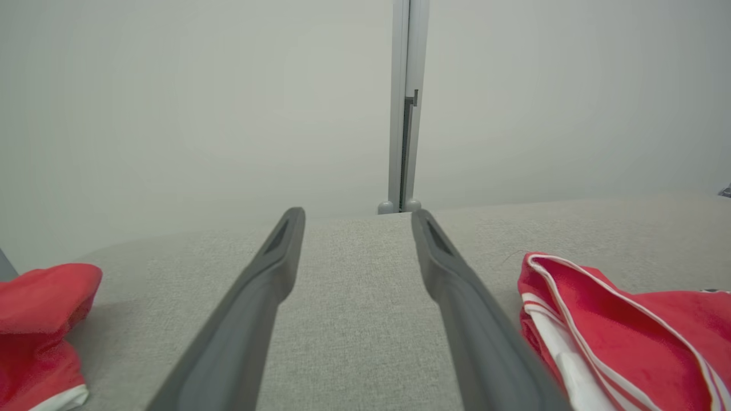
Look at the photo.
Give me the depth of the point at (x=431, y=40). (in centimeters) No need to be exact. Roughly 54 cm
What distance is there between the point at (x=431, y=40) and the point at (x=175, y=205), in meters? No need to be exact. Roughly 0.65 m
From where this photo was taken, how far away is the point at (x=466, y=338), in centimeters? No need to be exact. Roughly 6 cm
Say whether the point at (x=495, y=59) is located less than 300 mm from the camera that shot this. No
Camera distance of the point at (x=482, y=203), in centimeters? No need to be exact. Roughly 72 cm
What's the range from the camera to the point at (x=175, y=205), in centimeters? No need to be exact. Roughly 62 cm
